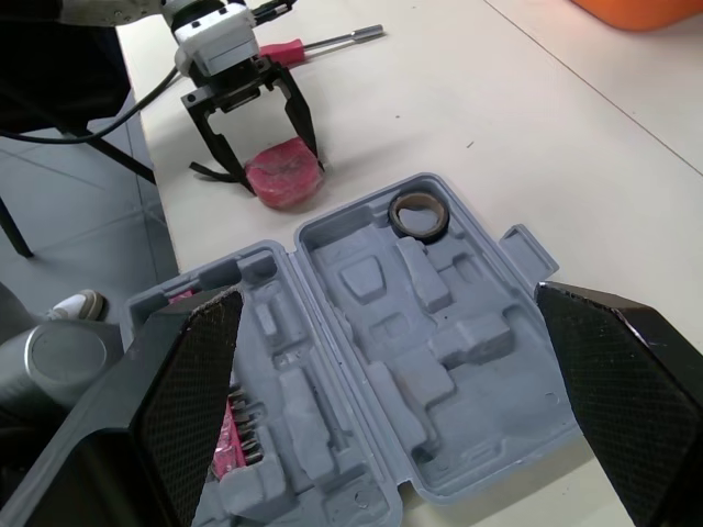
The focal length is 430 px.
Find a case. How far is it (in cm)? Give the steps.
Position in the image: (397, 361)
Endpoints: (304, 225), (414, 487)
Size in pixels = sqrt((414 - 304)^2 + (487 - 225)^2) = 284 px
Actual size ≈ 18.4 cm
Distance = focal length * actual size / size in pixels = 430 * 18.4 / 284 = 27.9 cm
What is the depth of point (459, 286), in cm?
29.0
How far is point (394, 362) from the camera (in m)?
0.267
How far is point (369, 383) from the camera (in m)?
0.250
